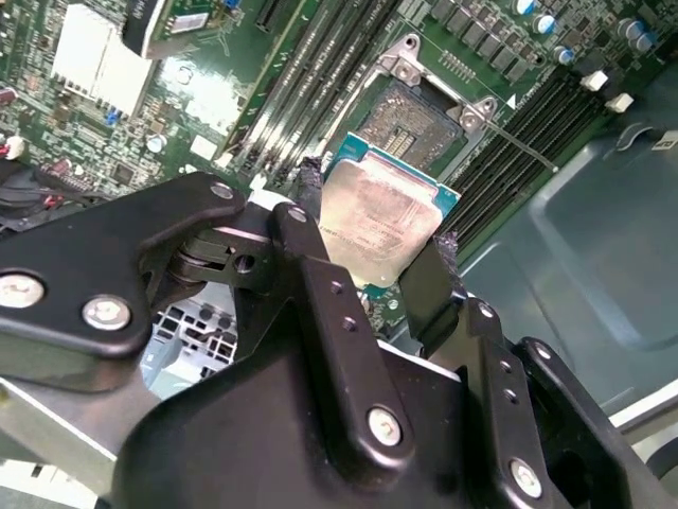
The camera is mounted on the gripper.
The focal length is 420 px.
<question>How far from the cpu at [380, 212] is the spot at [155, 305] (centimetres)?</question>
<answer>Approx. 7.8 cm</answer>
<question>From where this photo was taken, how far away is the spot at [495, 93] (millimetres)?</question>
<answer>Approx. 230 mm</answer>
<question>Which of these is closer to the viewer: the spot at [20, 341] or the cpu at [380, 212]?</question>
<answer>The spot at [20, 341]</answer>
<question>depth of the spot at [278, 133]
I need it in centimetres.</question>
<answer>Approx. 24.3 cm</answer>
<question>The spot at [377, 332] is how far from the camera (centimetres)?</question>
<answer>Approx. 33.2 cm</answer>
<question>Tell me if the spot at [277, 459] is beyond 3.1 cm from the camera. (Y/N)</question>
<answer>Y</answer>
